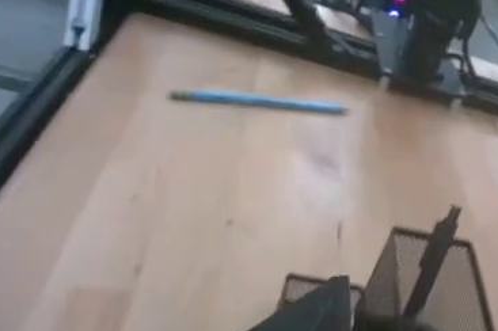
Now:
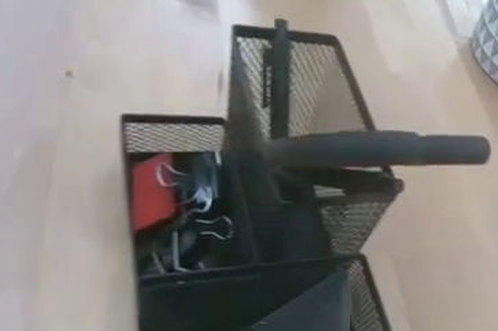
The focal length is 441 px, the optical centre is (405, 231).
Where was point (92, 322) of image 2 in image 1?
out of view
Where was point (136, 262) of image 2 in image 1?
out of view
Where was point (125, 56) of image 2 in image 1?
[270, 207]
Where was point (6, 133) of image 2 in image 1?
[183, 270]
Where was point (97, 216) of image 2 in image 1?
out of view
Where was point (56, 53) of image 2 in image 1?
[222, 205]
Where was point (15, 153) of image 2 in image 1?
[188, 287]
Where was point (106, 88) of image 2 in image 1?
[255, 234]
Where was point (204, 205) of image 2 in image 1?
out of view
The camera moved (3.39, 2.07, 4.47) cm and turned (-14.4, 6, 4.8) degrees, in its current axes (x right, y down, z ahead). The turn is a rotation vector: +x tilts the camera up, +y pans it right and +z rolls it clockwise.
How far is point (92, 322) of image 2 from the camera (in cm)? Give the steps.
Same point in image 1: out of view, so can't triangulate
Estimated depth ≈ 20.5 cm
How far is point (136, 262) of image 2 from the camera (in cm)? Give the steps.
Same point in image 1: out of view, so can't triangulate
Estimated depth ≈ 21.9 cm
